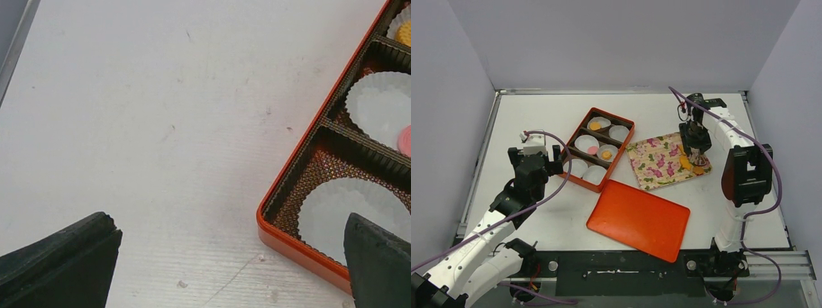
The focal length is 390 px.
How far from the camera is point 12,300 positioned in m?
0.08

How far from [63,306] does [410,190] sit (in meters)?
0.30

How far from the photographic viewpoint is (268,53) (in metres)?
0.42

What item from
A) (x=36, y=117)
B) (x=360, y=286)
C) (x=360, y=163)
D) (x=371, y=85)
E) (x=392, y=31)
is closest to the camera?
(x=360, y=286)

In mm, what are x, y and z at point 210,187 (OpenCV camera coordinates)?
(5, 32, 364)

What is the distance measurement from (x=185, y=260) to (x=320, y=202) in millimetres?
128

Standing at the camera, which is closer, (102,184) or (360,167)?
(360,167)

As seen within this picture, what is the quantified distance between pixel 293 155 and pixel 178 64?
18.8 centimetres

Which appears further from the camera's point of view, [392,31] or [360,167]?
[392,31]

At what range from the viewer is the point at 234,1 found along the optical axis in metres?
0.46

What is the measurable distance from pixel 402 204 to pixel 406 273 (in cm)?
25.4

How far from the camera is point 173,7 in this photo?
46.9cm

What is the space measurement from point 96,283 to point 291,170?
21.1 cm

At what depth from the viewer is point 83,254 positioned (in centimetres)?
12.0

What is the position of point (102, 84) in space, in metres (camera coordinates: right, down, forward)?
(-0.110, -0.075, 0.436)

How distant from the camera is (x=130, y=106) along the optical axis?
0.42 metres

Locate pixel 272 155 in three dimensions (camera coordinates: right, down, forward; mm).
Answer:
(64, 1, 369)

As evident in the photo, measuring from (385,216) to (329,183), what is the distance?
0.05 metres

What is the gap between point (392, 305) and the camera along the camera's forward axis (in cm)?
9.3

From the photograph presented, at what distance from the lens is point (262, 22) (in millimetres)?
440

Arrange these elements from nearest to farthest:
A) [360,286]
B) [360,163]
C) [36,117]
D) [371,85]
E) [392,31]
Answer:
[360,286] → [360,163] → [371,85] → [392,31] → [36,117]

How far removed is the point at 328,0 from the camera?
0.44 m
